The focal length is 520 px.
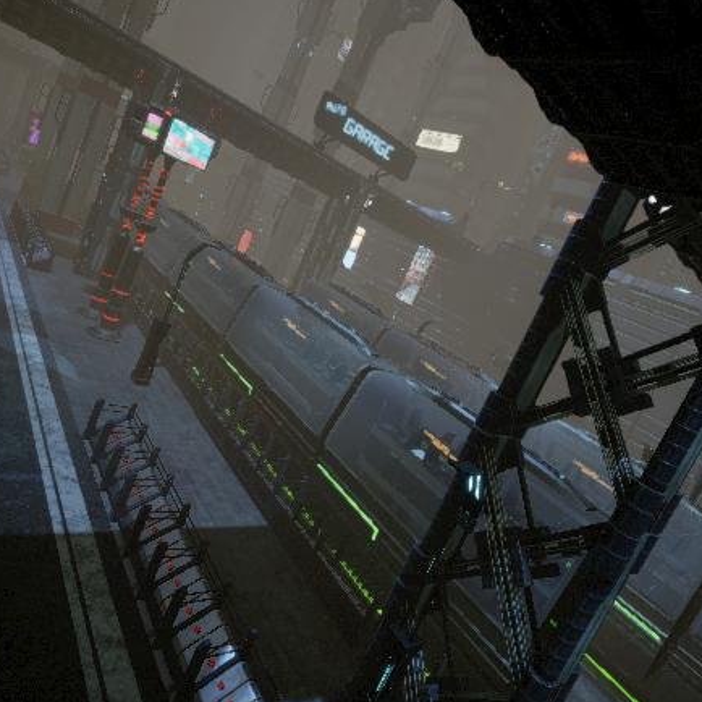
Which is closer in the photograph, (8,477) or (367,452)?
(8,477)

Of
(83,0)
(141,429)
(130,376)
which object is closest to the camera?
(141,429)

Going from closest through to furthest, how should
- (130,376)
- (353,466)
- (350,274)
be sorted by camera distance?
(353,466)
(130,376)
(350,274)

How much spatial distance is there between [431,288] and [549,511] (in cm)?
3290

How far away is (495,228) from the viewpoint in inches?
2324

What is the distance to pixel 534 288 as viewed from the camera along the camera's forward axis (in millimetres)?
38852

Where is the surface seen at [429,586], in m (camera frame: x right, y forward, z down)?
(1.44, 9.09, 4.18)

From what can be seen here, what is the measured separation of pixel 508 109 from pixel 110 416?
213ft

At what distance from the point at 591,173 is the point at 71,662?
53.0 meters

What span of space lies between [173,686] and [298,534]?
4.83 metres

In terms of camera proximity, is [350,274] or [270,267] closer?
[270,267]

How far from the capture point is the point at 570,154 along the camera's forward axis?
49.8 m

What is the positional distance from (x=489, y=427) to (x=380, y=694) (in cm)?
492

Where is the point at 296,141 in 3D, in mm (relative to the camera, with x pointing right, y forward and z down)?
(-3213, 33800, -13386)

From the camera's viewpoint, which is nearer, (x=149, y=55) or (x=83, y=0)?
(x=149, y=55)

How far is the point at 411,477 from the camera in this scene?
16279 mm

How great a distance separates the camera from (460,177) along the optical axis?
65.3m

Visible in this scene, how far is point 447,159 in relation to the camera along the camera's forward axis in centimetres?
6817

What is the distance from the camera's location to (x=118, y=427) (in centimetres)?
1521

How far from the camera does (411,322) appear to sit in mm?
48525

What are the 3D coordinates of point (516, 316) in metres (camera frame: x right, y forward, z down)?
(13.36, 39.87, -2.82)

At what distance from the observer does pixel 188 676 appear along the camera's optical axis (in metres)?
8.52

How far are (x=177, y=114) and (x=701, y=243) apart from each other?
19.4 m
